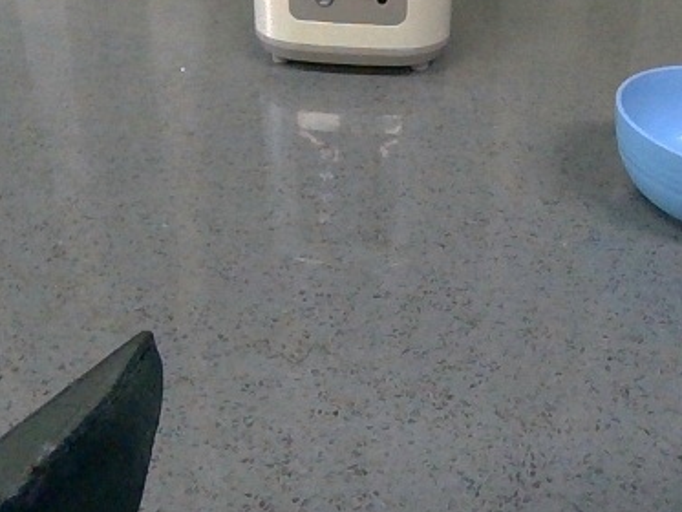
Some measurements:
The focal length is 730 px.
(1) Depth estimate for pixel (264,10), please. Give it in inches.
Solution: 21 inches
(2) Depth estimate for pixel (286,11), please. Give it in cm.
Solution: 52 centimetres
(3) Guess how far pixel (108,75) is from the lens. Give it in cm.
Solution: 56 centimetres
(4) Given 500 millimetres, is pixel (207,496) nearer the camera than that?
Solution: yes
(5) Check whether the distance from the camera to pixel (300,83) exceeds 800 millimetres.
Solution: no
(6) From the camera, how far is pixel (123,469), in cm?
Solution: 9 centimetres
